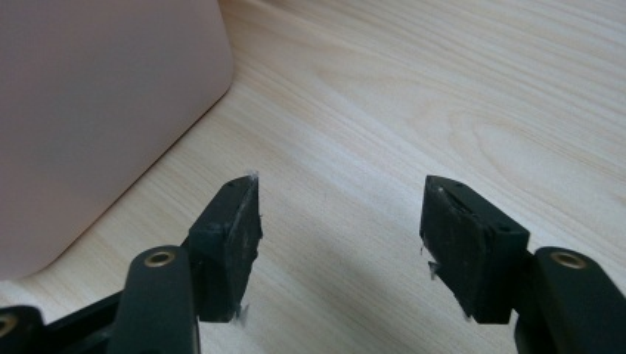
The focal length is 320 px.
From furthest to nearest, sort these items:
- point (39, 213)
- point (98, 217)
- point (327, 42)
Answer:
point (327, 42), point (98, 217), point (39, 213)

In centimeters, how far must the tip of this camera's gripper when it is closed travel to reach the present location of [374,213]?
3.9

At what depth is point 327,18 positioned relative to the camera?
0.655ft

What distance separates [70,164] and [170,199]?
42 millimetres

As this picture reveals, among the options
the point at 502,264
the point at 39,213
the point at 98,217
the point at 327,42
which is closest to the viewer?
the point at 502,264

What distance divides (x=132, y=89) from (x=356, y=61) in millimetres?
117

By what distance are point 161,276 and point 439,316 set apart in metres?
0.11

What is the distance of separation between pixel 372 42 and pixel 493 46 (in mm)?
71

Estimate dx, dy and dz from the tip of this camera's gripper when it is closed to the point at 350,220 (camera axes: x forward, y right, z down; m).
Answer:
(0.031, 0.008, 0.013)

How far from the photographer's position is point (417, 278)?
13.2cm

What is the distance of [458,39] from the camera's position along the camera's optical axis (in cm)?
19.0

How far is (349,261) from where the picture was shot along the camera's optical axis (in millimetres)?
136

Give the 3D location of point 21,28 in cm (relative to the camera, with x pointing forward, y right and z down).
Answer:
(8.6, -7.8, -4.0)

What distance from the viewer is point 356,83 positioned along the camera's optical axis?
177 mm

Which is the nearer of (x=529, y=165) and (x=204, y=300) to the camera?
(x=204, y=300)

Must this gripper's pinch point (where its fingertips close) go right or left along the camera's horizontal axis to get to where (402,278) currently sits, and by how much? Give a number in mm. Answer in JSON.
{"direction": "right", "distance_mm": 28}

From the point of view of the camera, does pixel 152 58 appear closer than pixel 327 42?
Yes

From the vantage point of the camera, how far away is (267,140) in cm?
16.2

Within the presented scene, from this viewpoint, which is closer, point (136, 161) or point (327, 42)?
point (136, 161)

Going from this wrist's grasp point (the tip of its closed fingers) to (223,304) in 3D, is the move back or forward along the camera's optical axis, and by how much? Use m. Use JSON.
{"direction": "back", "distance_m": 0.040}

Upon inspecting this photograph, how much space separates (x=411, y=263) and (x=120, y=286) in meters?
0.12

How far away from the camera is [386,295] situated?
0.426 feet

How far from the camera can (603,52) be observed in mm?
184

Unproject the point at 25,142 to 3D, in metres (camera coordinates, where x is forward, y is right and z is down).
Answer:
(0.102, -0.092, -0.011)

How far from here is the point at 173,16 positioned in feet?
0.40

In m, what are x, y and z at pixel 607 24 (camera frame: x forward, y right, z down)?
(0.193, 0.178, -0.092)
